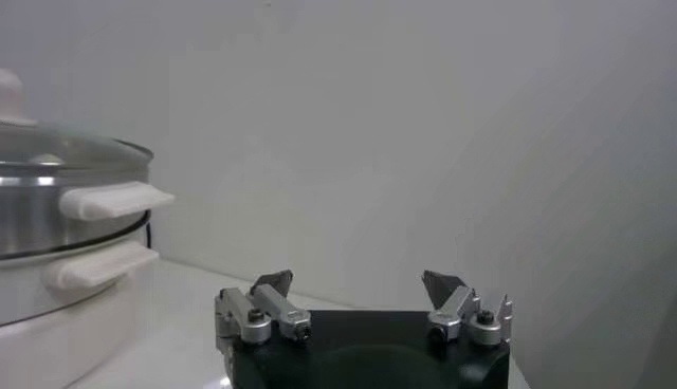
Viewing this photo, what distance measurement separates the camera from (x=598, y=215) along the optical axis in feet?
1.584

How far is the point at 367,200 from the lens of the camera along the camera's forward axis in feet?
1.803

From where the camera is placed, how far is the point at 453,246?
1.746 ft

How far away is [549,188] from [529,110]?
0.115m

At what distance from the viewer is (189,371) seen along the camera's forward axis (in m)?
0.379

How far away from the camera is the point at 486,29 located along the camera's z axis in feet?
1.587

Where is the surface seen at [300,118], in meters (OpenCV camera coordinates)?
(-0.066, -0.123, 0.555)

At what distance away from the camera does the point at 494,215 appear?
512 millimetres

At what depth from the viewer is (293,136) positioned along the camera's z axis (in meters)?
0.561

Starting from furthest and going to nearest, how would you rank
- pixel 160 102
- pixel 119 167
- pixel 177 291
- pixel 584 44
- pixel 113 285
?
pixel 160 102 > pixel 177 291 > pixel 584 44 > pixel 113 285 > pixel 119 167

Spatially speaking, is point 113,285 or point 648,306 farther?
point 648,306

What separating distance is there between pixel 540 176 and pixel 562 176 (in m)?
0.029

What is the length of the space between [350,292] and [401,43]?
39.9 cm

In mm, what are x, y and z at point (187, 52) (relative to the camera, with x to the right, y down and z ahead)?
(-262, -243, 582)

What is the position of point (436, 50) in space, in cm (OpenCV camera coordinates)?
(13.6, -21.1, 50.0)

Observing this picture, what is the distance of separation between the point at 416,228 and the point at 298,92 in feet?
0.932

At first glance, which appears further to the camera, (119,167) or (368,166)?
(368,166)

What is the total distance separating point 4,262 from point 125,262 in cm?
8.2

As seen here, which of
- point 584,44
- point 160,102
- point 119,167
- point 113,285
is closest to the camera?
point 119,167

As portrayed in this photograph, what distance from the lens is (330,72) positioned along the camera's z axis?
1.760 feet

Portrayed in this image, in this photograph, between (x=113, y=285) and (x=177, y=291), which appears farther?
(x=177, y=291)

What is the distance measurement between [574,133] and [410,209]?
0.817 ft

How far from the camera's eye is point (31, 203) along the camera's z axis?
257mm
